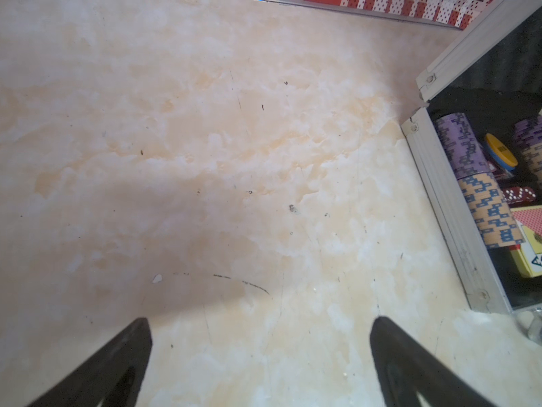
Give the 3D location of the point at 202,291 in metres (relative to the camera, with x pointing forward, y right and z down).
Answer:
(0.173, -0.053, 0.063)

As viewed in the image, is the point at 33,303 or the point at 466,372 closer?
the point at 33,303

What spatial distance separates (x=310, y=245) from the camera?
0.211 metres

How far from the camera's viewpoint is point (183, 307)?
0.166 m

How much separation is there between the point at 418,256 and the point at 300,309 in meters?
0.138

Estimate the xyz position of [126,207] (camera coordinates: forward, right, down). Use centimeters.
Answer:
(17.7, -11.7, 0.3)

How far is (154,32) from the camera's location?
244mm

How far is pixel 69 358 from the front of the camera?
0.139 meters

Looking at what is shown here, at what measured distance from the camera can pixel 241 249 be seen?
19.2 centimetres

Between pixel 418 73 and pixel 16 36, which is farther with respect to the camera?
pixel 418 73

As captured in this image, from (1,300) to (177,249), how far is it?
0.362 ft

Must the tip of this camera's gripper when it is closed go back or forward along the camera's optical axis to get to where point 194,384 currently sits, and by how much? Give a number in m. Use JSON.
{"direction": "forward", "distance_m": 0.058}

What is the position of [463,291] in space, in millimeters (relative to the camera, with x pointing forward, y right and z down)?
(241, 192, 83)

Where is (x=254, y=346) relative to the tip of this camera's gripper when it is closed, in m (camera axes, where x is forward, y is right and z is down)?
(0.076, -0.007, 0.051)

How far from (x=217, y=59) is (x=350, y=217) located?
0.720ft

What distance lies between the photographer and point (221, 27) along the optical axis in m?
0.275

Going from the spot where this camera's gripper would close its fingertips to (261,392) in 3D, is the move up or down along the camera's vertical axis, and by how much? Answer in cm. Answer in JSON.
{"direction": "down", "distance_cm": 7.7}

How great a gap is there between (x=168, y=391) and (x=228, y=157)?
6.84 inches

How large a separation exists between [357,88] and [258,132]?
0.520ft

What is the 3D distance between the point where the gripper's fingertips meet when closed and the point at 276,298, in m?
0.095

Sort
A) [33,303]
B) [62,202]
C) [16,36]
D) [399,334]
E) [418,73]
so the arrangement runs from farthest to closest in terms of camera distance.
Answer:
[418,73] → [16,36] → [62,202] → [33,303] → [399,334]

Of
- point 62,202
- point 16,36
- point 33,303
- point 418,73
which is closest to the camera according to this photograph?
point 33,303

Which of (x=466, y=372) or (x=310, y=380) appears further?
(x=466, y=372)

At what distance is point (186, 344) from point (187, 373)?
1.7 centimetres

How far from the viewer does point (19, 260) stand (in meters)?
0.147

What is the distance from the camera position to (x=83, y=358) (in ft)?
0.462

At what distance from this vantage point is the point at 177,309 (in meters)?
0.165
